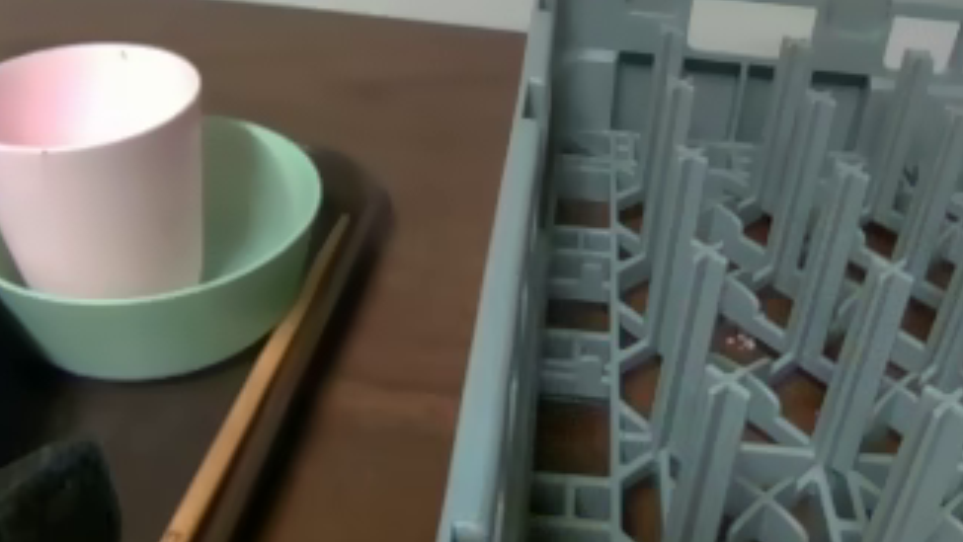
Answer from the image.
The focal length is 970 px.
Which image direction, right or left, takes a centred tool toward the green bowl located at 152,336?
left

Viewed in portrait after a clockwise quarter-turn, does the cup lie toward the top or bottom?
top

